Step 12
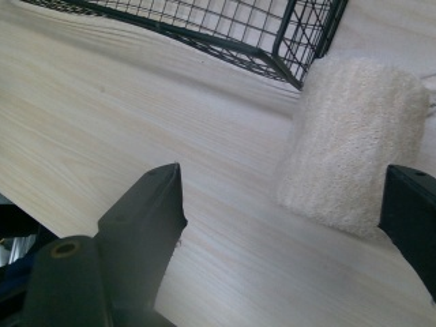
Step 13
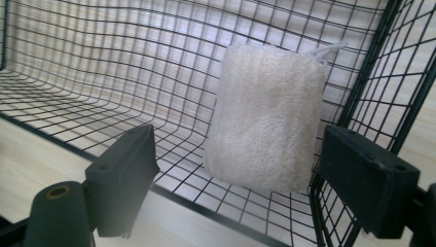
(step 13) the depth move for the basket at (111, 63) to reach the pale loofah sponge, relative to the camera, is closer
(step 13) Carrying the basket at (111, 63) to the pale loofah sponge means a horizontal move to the right in the frame.
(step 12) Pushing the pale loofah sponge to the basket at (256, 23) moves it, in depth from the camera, farther
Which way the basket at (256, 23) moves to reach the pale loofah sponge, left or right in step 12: right.
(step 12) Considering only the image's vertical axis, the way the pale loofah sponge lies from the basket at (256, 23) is down.
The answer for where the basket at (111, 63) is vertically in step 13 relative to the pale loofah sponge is up.
